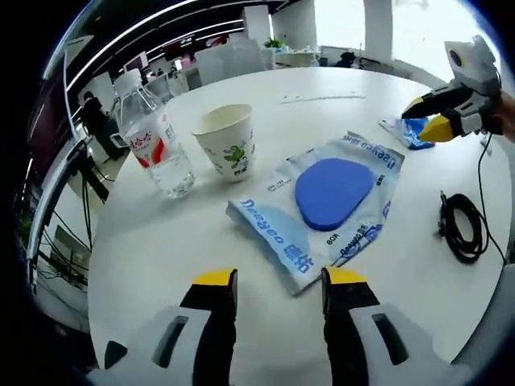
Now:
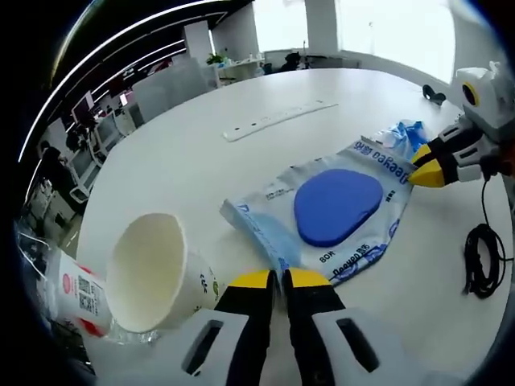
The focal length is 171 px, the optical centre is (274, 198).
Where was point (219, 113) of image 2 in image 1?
[270, 87]
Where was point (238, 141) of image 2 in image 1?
[281, 104]
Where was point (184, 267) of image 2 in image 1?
[244, 117]
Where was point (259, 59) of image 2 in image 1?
[315, 51]
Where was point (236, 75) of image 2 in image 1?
[292, 62]
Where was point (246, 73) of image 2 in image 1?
[302, 62]
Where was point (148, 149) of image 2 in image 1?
[208, 101]
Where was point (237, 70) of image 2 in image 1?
[294, 58]
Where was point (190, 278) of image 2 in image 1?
[243, 124]
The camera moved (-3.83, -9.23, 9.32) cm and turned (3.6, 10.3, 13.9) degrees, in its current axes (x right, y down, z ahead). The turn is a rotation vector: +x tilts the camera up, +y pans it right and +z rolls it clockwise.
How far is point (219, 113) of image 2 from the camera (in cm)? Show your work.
In image 1: (270, 87)
Lens distortion: too large to triangulate
Depth by eye ≈ 39.6 cm
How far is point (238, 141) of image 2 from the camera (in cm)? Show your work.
In image 1: (281, 104)
Lens distortion: too large to triangulate
Depth by eye ≈ 27.9 cm
